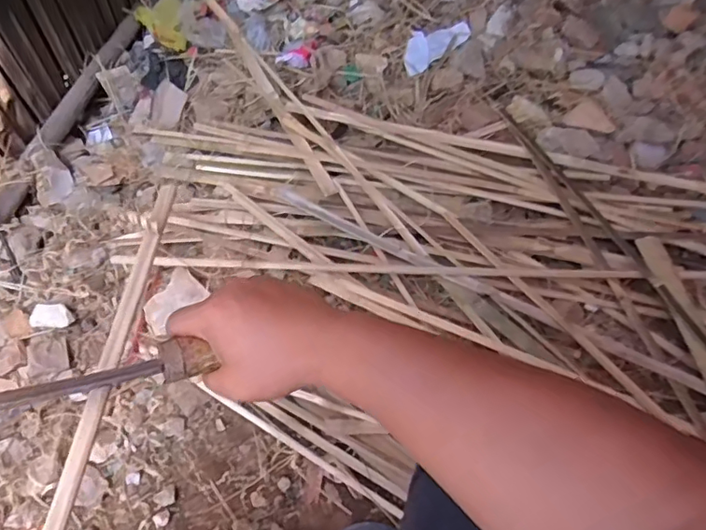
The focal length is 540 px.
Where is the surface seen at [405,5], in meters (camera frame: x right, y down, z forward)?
(0.120, -0.614, 1.285)

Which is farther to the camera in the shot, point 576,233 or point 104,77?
point 104,77

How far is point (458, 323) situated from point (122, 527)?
56.6 centimetres

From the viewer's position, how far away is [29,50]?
0.968 m

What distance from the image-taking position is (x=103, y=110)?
111.5cm

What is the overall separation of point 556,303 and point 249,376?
2.093 feet

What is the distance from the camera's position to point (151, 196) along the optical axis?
39.62 inches

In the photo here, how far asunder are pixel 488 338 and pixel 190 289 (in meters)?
0.480

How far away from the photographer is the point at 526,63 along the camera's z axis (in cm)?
121.3

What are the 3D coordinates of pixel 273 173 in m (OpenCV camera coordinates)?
(-0.149, -0.168, 0.976)

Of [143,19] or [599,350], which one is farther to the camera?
[143,19]

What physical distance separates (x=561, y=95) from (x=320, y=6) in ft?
1.936

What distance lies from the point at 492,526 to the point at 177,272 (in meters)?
0.679

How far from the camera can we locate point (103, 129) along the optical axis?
1.083m

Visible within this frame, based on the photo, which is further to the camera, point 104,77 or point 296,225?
point 104,77

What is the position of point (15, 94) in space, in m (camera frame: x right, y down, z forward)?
(-0.632, -0.318, 0.946)

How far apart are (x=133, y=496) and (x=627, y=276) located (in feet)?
2.604

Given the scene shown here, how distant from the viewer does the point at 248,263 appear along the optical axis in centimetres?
90.0

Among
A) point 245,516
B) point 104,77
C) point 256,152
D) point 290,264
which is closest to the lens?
point 245,516

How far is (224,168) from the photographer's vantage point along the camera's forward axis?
980mm

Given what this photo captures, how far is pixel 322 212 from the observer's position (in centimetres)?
89.6

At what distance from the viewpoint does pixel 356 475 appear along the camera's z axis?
764 mm

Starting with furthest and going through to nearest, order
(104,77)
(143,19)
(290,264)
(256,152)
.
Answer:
(143,19)
(104,77)
(256,152)
(290,264)
